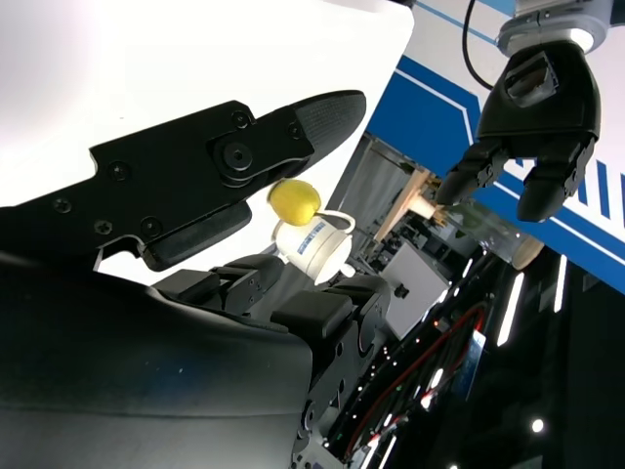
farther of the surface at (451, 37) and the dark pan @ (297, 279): Not in frame.
